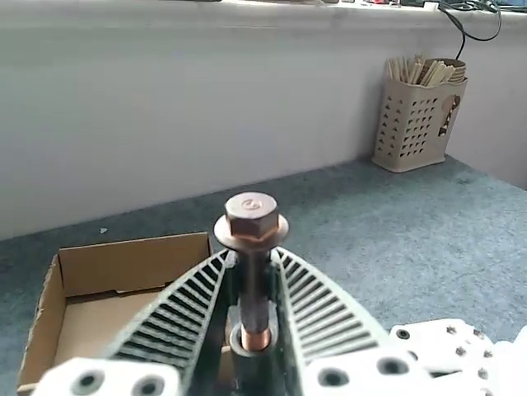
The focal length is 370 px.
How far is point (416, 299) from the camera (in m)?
0.411
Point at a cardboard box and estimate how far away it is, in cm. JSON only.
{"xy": [97, 285], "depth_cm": 37.7}
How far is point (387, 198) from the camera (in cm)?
59.9
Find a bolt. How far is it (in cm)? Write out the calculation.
Position in the image: (251, 212)
Endpoints: (226, 216), (278, 216)
Apparent size = 278 - 226 = 52 px
Physical size: about 1.6 cm
Depth = focal length * physical size / apparent size = 370 * 1.6 / 52 = 11.4 cm
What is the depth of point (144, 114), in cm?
48.4
